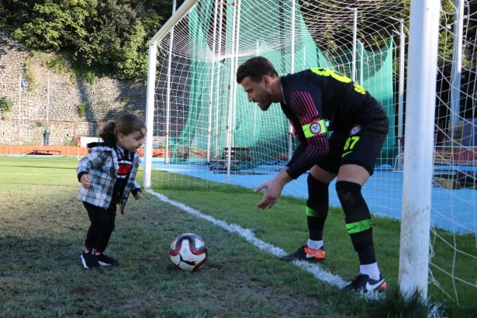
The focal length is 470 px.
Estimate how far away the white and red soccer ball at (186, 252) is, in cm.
335.7
